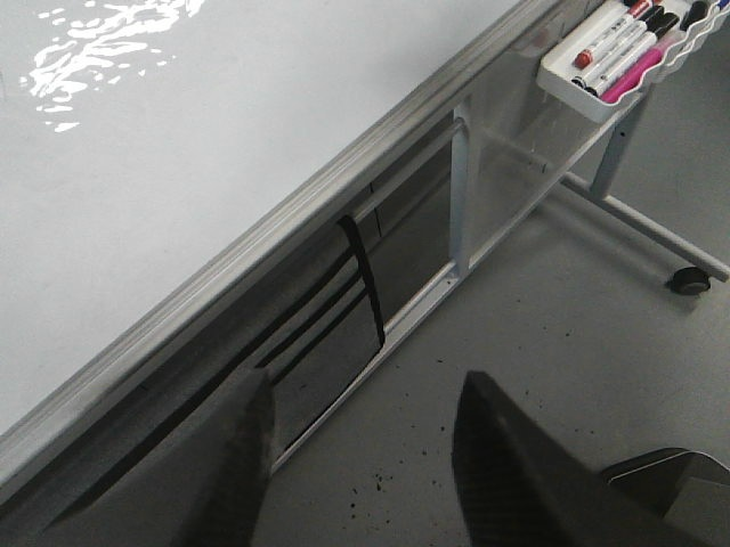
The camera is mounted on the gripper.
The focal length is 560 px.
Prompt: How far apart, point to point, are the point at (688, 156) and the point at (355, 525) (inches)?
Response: 41.4 inches

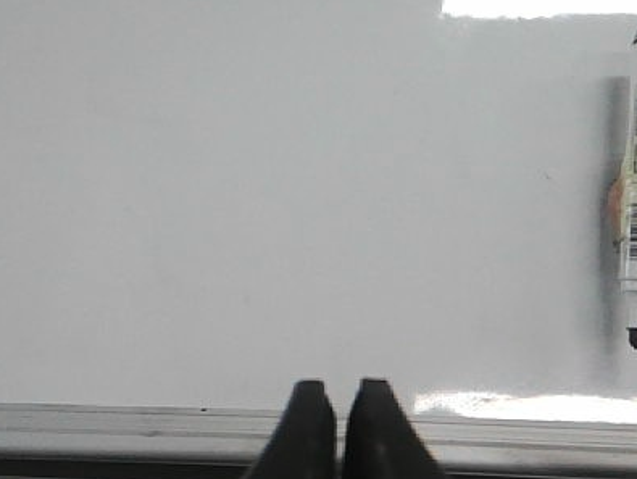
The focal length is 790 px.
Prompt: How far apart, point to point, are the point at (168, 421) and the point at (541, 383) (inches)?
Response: 6.0 inches

